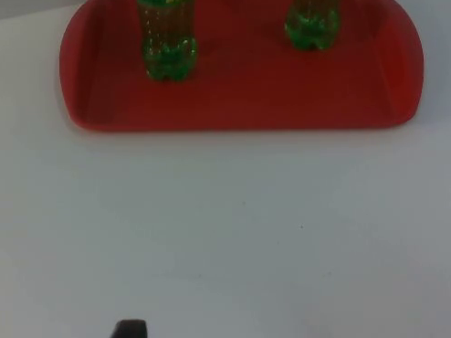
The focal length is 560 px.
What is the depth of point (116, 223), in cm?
49.9
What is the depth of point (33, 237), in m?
0.496
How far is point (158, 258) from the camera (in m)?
0.473
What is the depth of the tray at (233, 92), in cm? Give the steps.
Real span ≈ 38.1 cm
Edge pixels: (59, 59), (422, 55)
Span in the image = sqrt((422 - 59)^2 + (59 - 55)^2) = 363 px
Depth = focal length * real span / span in the image = 560 * 38.1 / 363 = 58.8 cm
